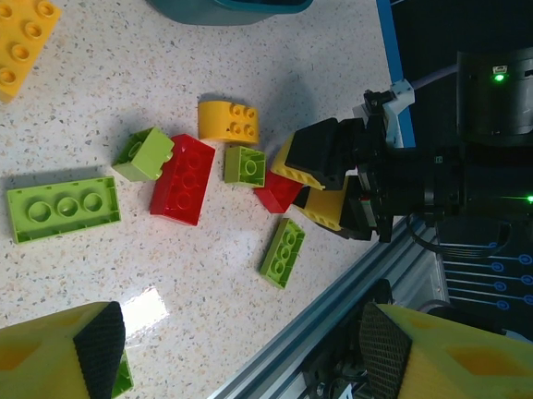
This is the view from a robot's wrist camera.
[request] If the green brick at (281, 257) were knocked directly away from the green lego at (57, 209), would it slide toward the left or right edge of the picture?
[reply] right
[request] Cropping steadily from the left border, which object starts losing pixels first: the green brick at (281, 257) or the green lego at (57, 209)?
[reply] the green lego
